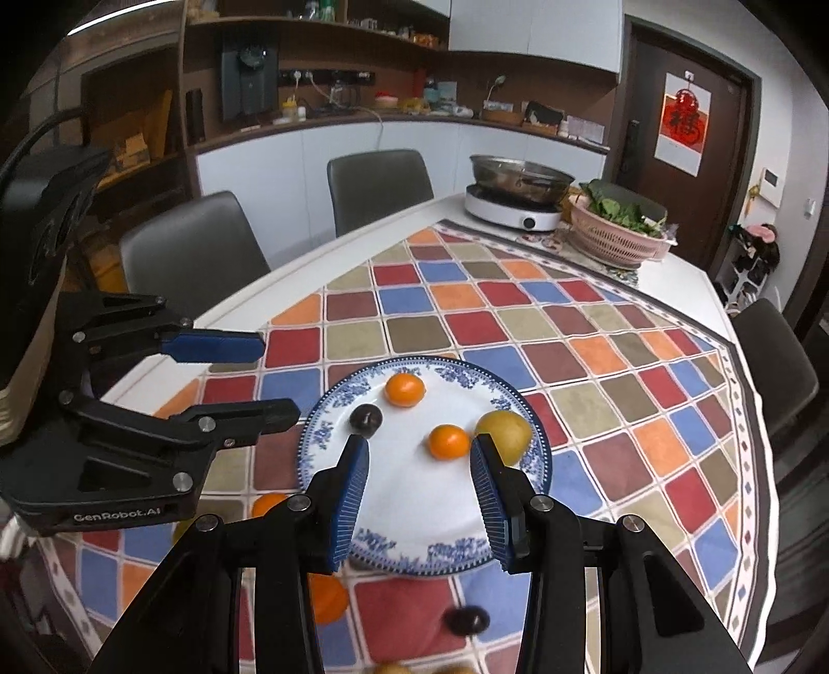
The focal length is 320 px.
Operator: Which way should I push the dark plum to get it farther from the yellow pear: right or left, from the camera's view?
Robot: left
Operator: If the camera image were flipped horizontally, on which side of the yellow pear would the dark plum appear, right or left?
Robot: right
